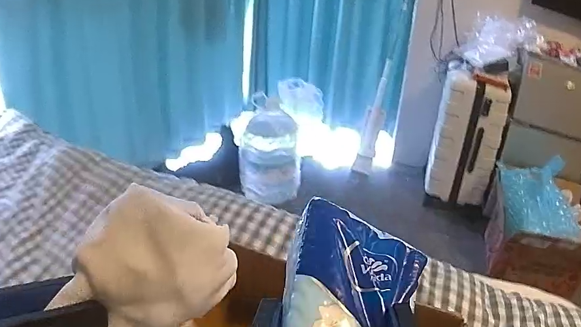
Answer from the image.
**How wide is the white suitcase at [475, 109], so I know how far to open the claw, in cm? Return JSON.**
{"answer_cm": 28.6}

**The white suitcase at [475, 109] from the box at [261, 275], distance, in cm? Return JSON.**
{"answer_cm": 142.9}

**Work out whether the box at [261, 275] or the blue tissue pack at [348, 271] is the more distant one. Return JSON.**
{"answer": "box"}

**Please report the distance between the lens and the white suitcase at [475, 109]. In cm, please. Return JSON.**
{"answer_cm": 153.5}

